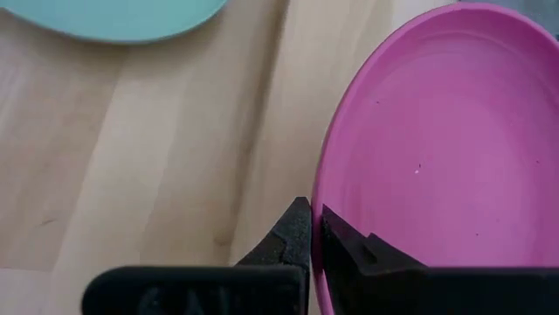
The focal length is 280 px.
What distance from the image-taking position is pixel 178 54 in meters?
0.22

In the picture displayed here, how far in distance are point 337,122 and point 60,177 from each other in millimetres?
178

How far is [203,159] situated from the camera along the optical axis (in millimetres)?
217

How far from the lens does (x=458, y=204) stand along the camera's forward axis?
143mm

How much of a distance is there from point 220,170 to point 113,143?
7.7 cm

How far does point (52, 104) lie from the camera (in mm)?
183

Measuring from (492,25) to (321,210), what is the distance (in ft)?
0.41

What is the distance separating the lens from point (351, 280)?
63 millimetres

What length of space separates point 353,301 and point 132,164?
0.18 m

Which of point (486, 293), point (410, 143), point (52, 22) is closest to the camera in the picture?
point (486, 293)

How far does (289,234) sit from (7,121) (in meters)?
0.20

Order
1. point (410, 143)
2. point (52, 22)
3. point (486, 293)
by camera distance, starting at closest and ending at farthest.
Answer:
1. point (486, 293)
2. point (410, 143)
3. point (52, 22)

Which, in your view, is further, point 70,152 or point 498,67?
point 70,152

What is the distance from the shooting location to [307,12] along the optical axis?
225 millimetres

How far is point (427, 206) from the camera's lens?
0.448 ft

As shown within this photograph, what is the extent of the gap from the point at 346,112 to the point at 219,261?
0.510ft

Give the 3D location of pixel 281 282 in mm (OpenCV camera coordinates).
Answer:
(0, 15, 36)

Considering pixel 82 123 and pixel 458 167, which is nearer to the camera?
pixel 458 167

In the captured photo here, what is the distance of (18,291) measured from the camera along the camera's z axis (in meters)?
0.16

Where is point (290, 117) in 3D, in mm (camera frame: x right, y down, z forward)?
(8, -30, 204)

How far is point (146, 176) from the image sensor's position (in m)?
0.20

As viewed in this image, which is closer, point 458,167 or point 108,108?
point 458,167

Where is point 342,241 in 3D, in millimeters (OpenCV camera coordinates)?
(16, 20, 70)
